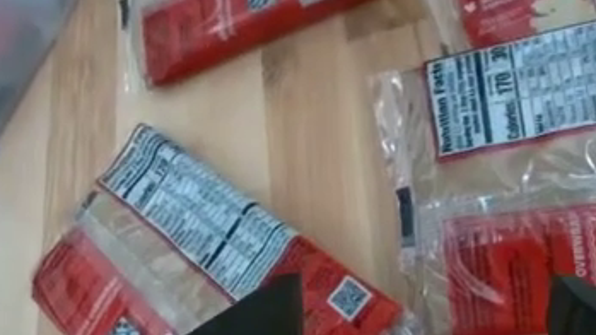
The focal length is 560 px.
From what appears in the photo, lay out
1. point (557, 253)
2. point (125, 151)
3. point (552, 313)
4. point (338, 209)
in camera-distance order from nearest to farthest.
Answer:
point (552, 313) → point (557, 253) → point (338, 209) → point (125, 151)

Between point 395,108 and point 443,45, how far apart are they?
40mm

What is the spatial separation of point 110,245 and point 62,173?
0.07m

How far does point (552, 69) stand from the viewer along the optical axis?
0.612 ft

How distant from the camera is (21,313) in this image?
0.29 m

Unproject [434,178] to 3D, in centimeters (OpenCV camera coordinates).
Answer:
(5.1, 0.4, 20.1)

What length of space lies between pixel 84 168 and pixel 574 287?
269 mm

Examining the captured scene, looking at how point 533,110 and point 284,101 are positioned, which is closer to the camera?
point 533,110

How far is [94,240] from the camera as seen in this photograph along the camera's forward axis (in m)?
0.27

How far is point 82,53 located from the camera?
0.34 m

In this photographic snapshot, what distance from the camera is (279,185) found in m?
0.25

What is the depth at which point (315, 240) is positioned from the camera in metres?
0.23

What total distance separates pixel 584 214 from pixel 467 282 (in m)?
0.05

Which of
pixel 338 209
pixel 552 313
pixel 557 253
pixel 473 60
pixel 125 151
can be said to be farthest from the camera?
pixel 125 151

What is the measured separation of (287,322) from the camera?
9.0cm

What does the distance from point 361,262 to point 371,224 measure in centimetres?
1.6

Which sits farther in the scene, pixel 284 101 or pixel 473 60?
pixel 284 101

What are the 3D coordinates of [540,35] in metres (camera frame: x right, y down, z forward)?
(0.088, -0.048, 0.192)

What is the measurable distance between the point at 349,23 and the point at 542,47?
97 millimetres

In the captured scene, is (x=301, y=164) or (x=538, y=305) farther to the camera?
(x=301, y=164)

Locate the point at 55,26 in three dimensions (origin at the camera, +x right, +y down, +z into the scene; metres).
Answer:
(-0.138, -0.081, 0.345)

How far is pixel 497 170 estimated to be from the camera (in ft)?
0.61

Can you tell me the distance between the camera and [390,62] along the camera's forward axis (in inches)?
9.60
